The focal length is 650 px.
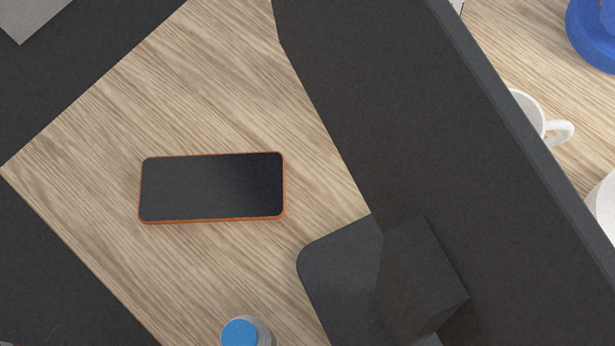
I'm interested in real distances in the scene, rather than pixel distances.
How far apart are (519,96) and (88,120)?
1.535 ft

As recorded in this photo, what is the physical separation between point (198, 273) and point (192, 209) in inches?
2.65

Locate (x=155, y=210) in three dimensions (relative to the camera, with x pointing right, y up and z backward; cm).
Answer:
(-16.1, -4.0, -68.9)

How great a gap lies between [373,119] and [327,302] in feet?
0.94

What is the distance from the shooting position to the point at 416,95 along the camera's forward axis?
0.30m

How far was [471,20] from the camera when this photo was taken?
0.75 m

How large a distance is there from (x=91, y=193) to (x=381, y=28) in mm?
493

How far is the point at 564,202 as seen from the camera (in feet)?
0.69

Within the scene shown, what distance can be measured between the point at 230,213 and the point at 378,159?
275 mm

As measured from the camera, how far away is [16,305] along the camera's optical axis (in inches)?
57.68

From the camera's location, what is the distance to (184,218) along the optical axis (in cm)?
68.3

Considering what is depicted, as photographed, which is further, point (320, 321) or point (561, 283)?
point (320, 321)

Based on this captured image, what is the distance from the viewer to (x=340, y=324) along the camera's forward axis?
0.63 meters

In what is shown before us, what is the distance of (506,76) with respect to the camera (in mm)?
724

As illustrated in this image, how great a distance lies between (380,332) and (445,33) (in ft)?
1.45

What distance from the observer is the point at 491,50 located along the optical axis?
736 mm

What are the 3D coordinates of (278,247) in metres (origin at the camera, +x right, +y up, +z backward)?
(-0.030, -0.077, -0.674)

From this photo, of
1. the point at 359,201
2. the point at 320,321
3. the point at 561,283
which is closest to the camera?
the point at 561,283

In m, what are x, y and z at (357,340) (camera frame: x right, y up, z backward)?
(0.049, -0.162, -0.627)

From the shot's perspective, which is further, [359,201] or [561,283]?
[359,201]

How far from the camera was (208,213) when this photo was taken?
2.243 feet

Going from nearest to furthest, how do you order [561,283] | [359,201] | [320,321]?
1. [561,283]
2. [320,321]
3. [359,201]
